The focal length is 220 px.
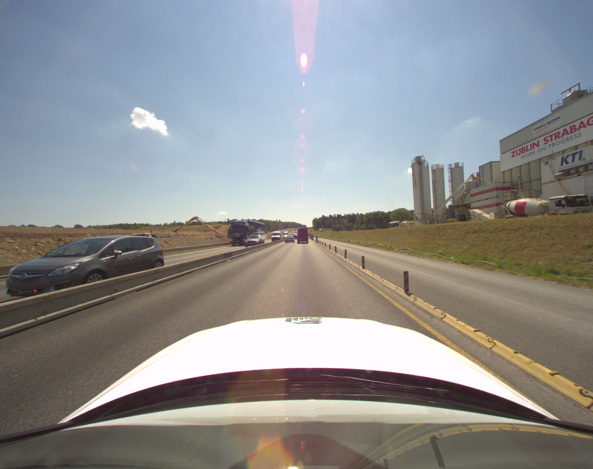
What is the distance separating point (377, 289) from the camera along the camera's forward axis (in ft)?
20.0

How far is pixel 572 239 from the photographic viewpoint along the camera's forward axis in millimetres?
10312

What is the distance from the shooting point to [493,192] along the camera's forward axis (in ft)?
124

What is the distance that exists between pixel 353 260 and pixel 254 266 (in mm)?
5712

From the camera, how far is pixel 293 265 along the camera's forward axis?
35.7ft

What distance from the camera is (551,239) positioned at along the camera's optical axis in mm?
11068

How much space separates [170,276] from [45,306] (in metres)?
3.77

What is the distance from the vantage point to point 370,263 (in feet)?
37.2

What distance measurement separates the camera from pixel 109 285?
5426 millimetres

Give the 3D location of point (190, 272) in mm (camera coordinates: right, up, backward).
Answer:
(-4544, -1593, -9168)

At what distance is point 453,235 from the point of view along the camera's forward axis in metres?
19.0

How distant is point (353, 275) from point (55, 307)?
7680 millimetres

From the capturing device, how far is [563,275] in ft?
24.7

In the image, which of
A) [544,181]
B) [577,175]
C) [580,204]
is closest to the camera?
[580,204]

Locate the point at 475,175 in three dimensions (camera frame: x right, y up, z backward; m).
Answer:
(38.15, 12.39, -48.53)

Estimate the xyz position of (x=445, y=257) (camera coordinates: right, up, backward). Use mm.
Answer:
(9099, -1489, -13987)

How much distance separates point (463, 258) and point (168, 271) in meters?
15.9

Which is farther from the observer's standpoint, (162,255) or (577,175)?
(577,175)

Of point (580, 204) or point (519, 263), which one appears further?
point (580, 204)

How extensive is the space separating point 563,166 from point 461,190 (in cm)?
3201

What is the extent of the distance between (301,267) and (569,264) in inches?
438

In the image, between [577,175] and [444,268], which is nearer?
[444,268]

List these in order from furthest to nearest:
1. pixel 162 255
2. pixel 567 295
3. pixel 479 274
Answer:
1. pixel 162 255
2. pixel 479 274
3. pixel 567 295
